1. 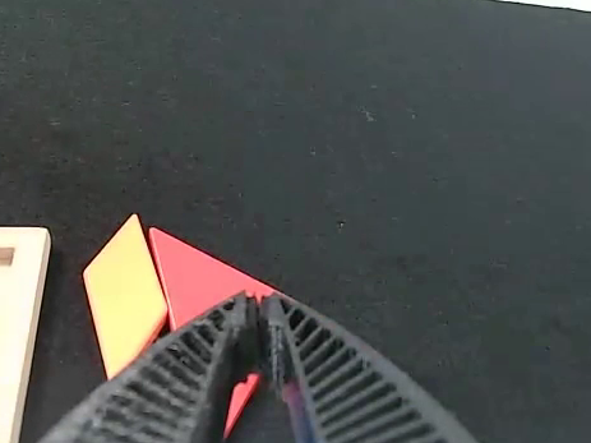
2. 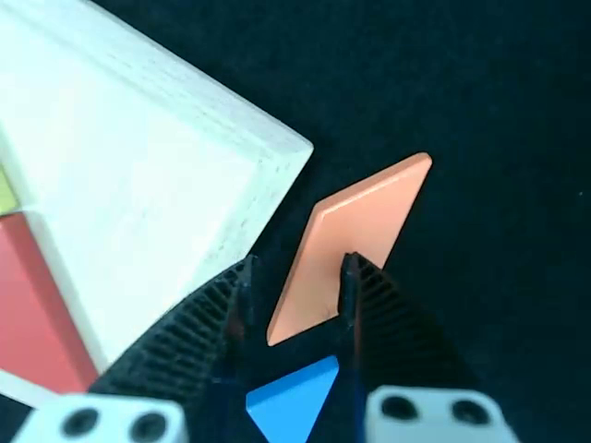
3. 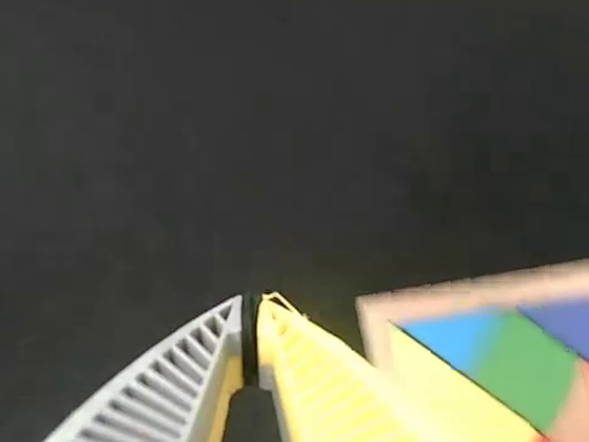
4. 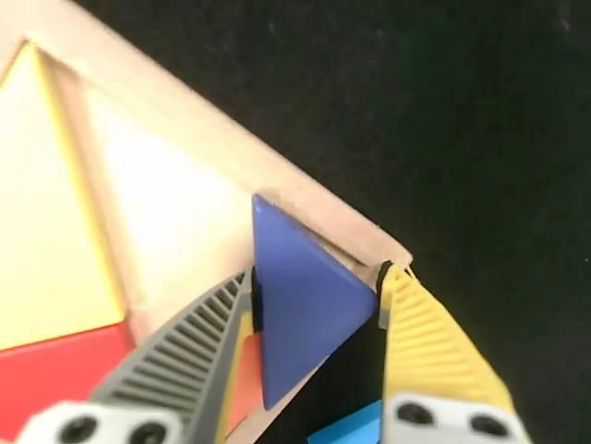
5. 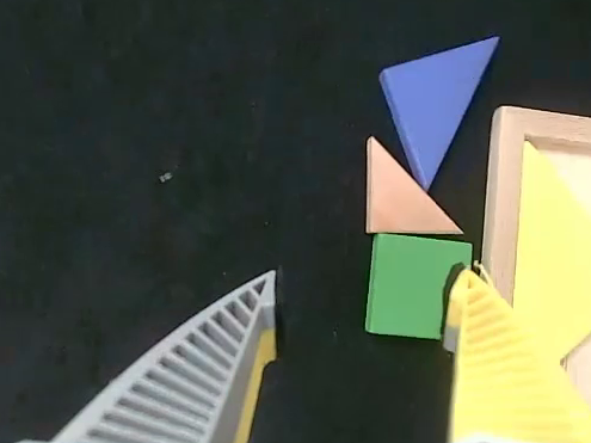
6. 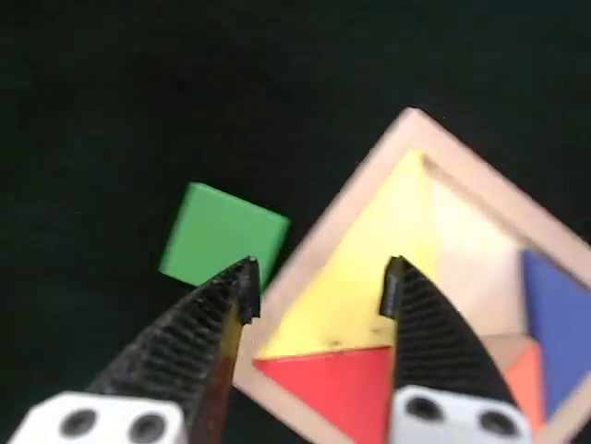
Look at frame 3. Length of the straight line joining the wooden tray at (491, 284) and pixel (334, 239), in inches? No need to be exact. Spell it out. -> three inches
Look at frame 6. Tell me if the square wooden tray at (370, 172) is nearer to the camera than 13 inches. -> yes
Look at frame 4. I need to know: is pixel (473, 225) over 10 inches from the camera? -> no
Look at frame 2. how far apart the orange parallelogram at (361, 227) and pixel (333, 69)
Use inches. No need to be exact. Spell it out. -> two inches
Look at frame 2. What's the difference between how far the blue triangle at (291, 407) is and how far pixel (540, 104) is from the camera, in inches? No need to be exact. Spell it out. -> one inch
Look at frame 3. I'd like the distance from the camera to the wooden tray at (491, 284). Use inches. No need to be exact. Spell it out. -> ten inches
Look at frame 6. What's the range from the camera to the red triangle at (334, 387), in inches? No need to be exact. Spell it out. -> six inches
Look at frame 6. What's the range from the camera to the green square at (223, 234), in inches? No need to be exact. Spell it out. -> six inches
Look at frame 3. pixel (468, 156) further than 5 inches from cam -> yes
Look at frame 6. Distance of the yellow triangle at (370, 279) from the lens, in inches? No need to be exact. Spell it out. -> six inches
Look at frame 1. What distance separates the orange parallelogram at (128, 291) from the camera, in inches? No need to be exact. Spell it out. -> eight inches
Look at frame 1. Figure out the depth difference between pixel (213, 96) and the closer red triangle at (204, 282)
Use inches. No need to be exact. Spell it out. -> three inches
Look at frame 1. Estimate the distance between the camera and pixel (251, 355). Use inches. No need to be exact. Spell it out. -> five inches
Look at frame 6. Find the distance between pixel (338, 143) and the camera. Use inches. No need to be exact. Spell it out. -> six inches
